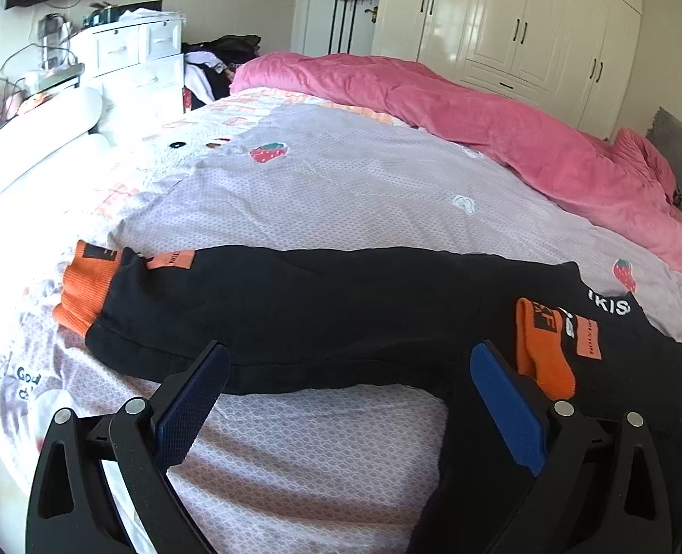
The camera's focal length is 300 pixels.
The spot at (x=466, y=337) — depth?
Answer: 202mm
Which of the spot at (x=252, y=163) and the spot at (x=254, y=95) is the camera farther from?
Answer: the spot at (x=254, y=95)
distance camera the spot at (x=490, y=298)
Answer: 239mm
Along the viewing direction, how far away is the spot at (x=251, y=64)?
Answer: 724mm
If I'm looking through this camera, how far away is the spot at (x=203, y=336)?
Answer: 178mm
If you measured straight from the spot at (x=252, y=163) to the spot at (x=466, y=337) with a ruler, what would you get?
Answer: 323mm
How far is the spot at (x=157, y=295) located from the spot at (x=203, y=336)?
Answer: 54mm
